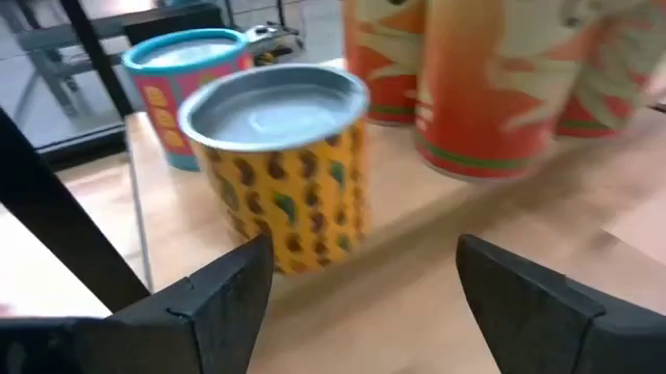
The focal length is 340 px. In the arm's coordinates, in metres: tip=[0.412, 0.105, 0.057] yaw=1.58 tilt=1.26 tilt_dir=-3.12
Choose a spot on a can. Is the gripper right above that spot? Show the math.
Can: at (278, 161)
Spot straight below the gripper: (362, 350)
Offset right in the picture ≈ -0.026 m
Offset up in the picture ≈ 0.005 m
Picture right, in the arm's axes = (cos(yaw), sin(yaw)) = (cos(1.58), sin(1.58)) = (-0.009, 1.000)
Picture up, in the arm's axes = (-sin(yaw), cos(yaw)) = (-1.000, -0.009)
Move = offset right × picture right + offset up × picture up = -0.026 × (-0.009, 1.000) + 0.005 × (-1.000, -0.009) = (-0.005, -0.026) m
Goal = tip + move = (0.412, 0.105) + (-0.005, -0.026) = (0.407, 0.079) m
Length of the move = √((-0.005)² + (-0.026)²) = 0.026 m
Lined up (within 0.02 m)? 0.026 ≥ 0.02, so no
